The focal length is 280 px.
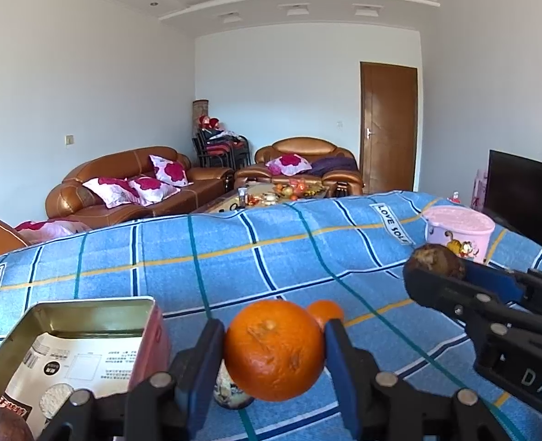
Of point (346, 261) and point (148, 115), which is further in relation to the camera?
point (148, 115)

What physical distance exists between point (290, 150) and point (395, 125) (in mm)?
1665

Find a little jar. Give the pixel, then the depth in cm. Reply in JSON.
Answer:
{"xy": [231, 392], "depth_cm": 15.7}

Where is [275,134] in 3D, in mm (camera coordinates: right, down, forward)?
(60, -1303, 4132)

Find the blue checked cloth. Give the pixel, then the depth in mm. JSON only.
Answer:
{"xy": [236, 263], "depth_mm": 342}

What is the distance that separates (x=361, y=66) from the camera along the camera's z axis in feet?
11.79

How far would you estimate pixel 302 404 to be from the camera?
0.17 meters

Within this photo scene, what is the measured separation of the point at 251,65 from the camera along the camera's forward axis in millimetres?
3903

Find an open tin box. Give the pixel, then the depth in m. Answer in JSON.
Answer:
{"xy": [52, 355], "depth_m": 0.188}

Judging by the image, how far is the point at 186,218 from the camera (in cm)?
37.9

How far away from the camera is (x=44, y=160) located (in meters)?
1.83

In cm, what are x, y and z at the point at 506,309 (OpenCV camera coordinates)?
(9.4, 3.1, 7.7)

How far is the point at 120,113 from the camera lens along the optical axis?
2701 mm

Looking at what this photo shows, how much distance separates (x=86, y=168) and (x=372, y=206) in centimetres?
255.5

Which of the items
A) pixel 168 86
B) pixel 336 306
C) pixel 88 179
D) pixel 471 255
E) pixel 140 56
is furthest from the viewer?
pixel 168 86

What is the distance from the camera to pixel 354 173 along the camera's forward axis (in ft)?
10.56

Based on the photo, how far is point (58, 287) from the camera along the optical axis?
265mm

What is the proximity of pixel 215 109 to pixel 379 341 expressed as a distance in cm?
452.7

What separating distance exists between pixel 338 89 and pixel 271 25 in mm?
1508

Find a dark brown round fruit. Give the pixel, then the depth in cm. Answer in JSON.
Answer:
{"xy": [438, 258], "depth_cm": 13.5}
